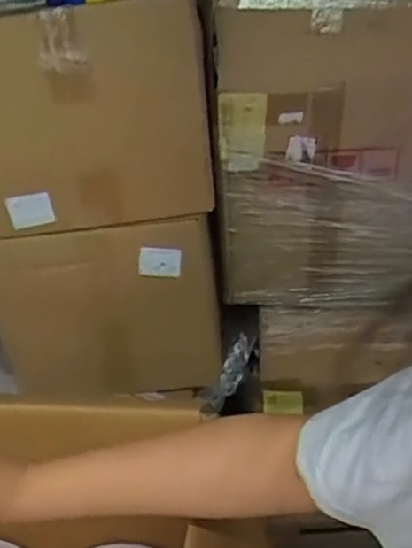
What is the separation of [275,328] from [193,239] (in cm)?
26.5

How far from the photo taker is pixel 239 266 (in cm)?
111.8

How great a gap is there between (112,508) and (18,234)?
2.062ft

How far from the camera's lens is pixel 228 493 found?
1.602ft

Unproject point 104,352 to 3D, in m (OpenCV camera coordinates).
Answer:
(-0.177, 0.137, 1.097)

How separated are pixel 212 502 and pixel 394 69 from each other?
72.3 centimetres

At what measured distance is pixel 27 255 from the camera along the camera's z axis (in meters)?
1.006

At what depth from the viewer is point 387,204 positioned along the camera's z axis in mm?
1019

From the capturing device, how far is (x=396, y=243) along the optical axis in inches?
41.18

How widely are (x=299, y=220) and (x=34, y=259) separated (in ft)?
1.427

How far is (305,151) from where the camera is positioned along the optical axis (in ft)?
3.303

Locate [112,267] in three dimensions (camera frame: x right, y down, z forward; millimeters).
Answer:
(-149, -9, 1011)

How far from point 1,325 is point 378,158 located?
67.7 centimetres

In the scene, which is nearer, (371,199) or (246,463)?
(246,463)

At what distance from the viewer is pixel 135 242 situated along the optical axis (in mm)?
989

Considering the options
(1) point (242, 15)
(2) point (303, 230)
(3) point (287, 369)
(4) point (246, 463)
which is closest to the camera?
(4) point (246, 463)

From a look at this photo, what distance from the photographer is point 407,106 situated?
98.5 centimetres

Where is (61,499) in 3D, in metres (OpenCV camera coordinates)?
(-0.111, 0.173, 0.476)

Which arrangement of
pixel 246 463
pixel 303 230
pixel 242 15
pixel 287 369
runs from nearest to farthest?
pixel 246 463 → pixel 242 15 → pixel 303 230 → pixel 287 369

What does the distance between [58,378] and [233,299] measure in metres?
0.341

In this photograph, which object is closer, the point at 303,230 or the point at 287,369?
the point at 303,230

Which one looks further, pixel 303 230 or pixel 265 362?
pixel 265 362

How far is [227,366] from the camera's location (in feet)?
4.060
